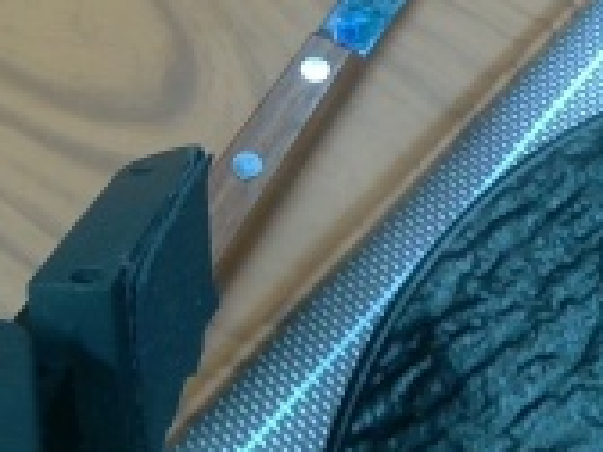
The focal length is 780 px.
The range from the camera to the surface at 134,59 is 182 millimetres.
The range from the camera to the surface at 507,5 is 181 millimetres.
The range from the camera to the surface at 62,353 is 75 millimetres.
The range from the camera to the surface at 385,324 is 133 millimetres.
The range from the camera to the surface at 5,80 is 182 millimetres.
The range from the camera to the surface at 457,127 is 158 millimetres.
